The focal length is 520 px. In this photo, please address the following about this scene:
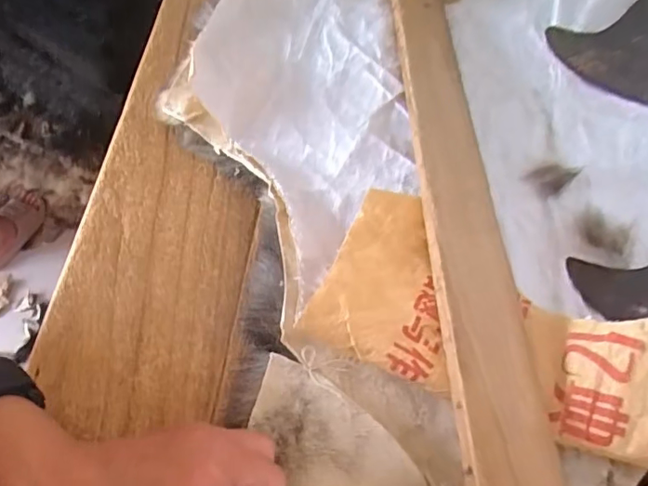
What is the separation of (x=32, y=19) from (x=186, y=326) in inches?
49.17

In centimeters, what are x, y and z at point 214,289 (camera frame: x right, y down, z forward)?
(-7.5, 3.1, 33.8)

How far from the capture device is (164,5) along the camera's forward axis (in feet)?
1.607

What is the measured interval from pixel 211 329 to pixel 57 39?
3.956 ft

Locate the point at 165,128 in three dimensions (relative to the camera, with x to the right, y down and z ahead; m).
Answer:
(-0.129, -0.091, 0.405)

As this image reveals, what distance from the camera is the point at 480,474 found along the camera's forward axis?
9.77 inches

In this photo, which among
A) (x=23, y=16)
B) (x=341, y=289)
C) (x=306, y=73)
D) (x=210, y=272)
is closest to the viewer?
(x=341, y=289)

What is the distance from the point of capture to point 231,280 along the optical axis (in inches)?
13.50

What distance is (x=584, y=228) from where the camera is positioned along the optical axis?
1.262 ft

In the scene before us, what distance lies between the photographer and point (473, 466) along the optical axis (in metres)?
0.250

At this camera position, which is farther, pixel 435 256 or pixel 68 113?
pixel 68 113

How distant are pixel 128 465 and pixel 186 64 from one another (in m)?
0.348

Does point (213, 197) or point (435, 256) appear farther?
point (213, 197)

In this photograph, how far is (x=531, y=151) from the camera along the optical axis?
42.4 cm

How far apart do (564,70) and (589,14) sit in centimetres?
8.2

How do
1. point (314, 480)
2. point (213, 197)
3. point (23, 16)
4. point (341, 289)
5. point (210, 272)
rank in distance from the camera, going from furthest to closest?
point (23, 16) → point (213, 197) → point (210, 272) → point (341, 289) → point (314, 480)

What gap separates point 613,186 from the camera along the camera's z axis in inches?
16.17

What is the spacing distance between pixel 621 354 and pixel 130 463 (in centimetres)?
25.2

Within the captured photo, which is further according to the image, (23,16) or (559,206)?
(23,16)

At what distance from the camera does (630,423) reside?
276mm

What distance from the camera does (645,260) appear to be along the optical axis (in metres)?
0.382

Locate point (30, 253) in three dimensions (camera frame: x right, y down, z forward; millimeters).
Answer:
(-842, 29, 1382)

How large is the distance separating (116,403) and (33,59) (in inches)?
53.56
